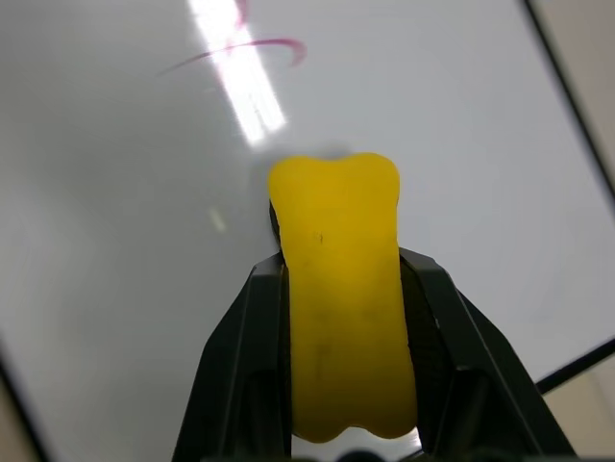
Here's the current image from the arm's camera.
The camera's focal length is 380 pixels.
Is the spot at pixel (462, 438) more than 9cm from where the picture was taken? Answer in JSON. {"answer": false}
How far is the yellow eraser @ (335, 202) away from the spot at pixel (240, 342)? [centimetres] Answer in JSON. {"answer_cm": 4.0}
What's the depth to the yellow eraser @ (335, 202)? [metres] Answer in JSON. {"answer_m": 0.090}
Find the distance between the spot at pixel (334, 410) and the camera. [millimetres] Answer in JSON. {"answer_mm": 73}
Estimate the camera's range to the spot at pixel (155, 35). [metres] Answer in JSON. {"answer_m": 0.107}
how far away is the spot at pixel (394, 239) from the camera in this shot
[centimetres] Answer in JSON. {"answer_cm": 8.8}
